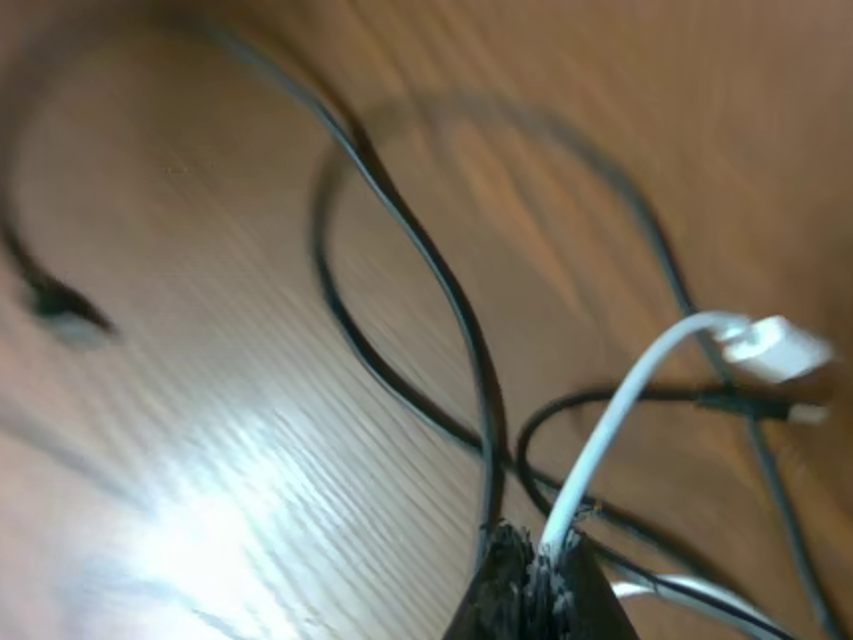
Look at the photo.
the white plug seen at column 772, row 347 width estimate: 3.4 centimeters
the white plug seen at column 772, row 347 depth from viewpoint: 25.4 centimeters
